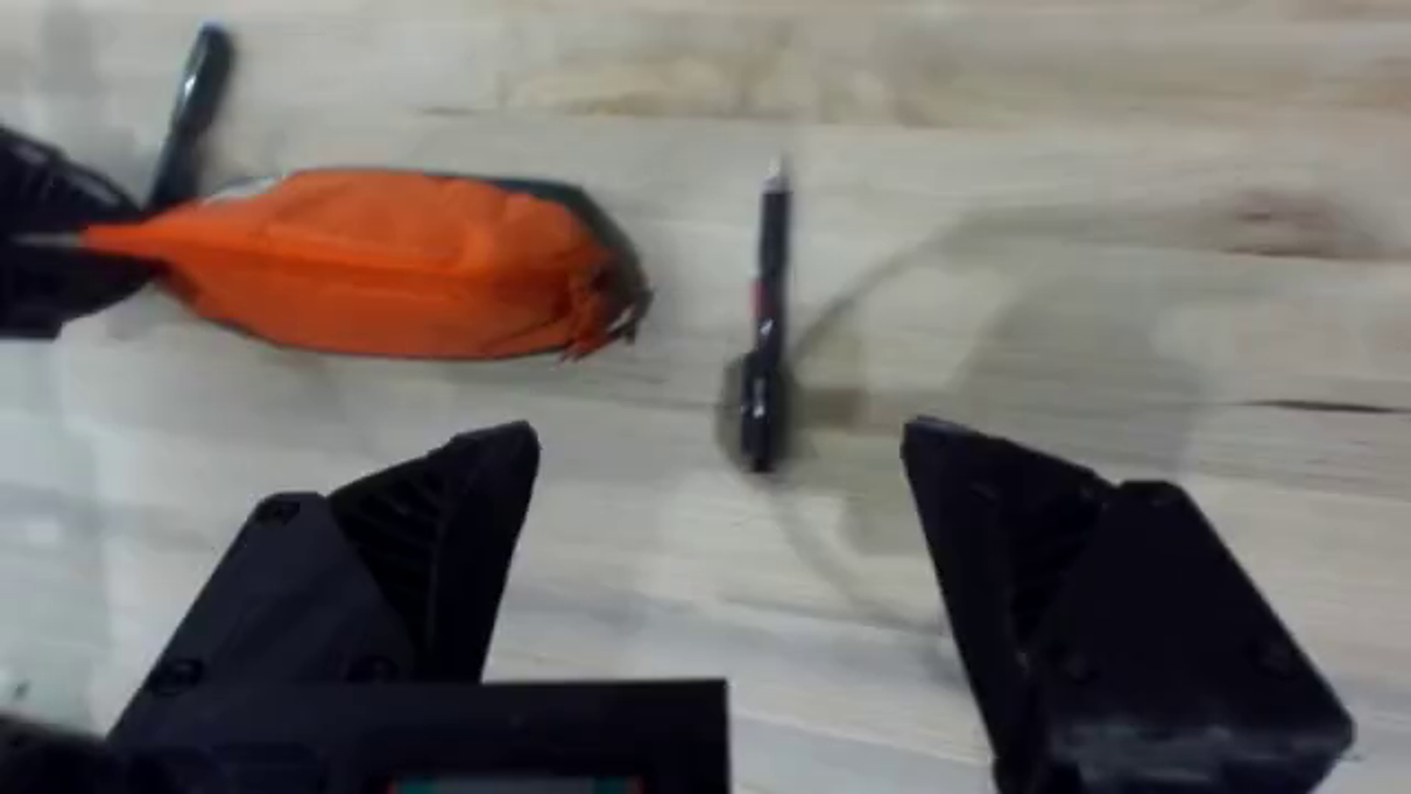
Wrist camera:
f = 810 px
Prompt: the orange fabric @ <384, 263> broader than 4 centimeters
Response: yes

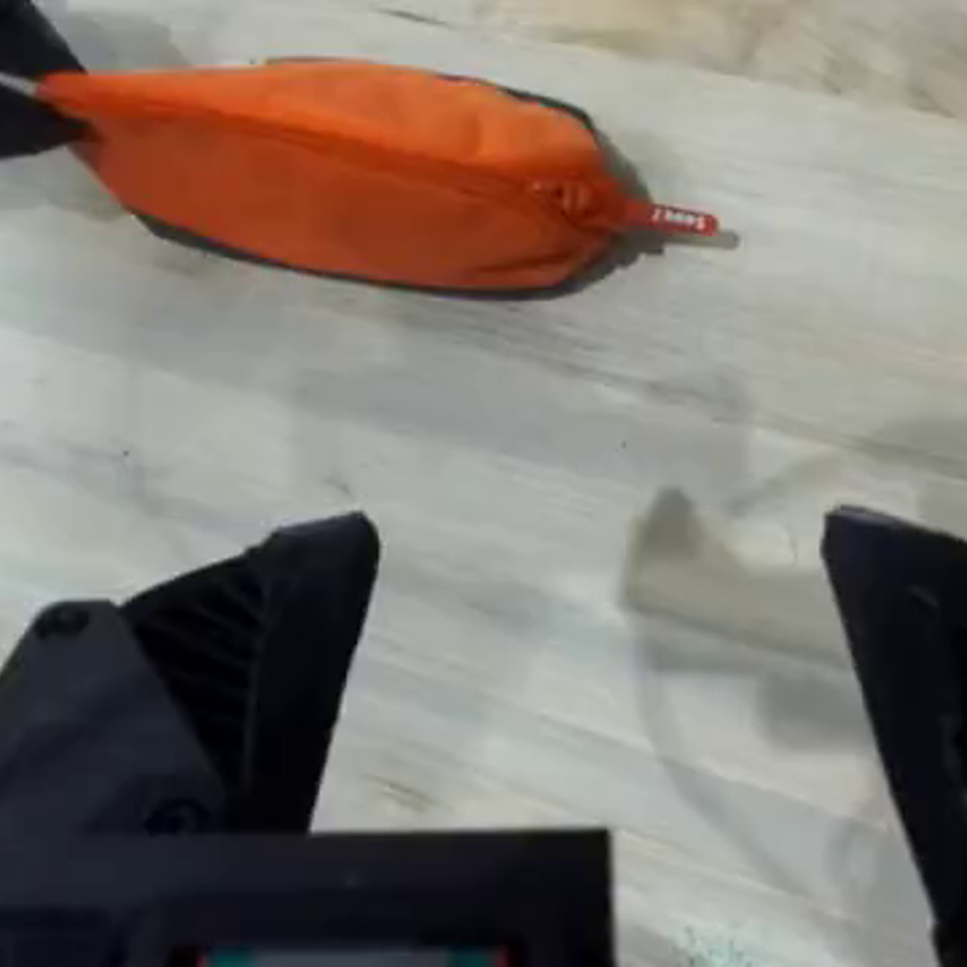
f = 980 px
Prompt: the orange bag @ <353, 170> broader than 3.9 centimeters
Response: yes

